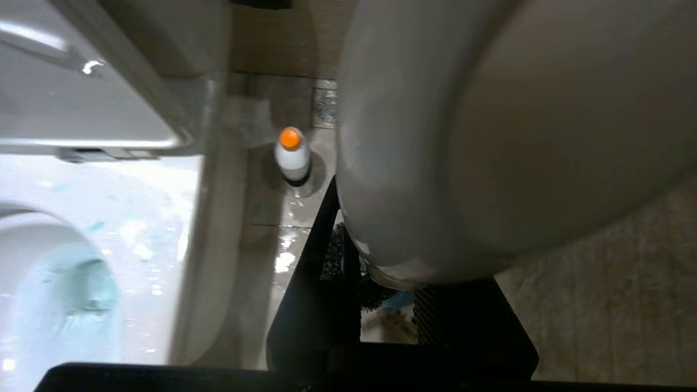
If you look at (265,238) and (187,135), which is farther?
(265,238)

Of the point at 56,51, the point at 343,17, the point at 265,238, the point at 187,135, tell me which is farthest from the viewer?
the point at 265,238

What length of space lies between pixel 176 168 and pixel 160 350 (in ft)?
0.621

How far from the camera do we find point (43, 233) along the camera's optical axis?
45.3 centimetres

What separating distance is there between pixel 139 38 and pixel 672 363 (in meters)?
1.122

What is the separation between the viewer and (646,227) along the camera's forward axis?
83.5 cm

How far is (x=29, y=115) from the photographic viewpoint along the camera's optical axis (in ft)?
0.947

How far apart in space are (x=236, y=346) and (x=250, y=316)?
66 millimetres

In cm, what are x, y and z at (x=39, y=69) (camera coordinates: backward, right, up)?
(-23.6, -21.3, 8.6)

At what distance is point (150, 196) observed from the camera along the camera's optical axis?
376mm

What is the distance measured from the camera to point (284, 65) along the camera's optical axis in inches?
31.13

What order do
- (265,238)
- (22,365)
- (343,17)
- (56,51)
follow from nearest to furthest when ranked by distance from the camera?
(56,51)
(22,365)
(343,17)
(265,238)

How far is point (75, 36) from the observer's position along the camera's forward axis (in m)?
0.209

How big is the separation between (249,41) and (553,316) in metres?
0.876

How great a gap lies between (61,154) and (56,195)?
0.145ft

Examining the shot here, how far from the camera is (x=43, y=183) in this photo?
0.369 meters

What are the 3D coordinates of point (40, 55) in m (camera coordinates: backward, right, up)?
(-0.224, -0.201, 0.090)

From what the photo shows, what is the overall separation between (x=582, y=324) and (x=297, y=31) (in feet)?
2.859

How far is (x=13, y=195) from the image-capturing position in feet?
1.202

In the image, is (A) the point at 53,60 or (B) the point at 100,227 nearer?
(A) the point at 53,60

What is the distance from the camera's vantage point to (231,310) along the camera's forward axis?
29.27 inches

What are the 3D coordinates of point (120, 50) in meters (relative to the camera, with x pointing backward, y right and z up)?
(-0.238, -0.159, 0.099)

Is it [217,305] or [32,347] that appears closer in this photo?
[32,347]
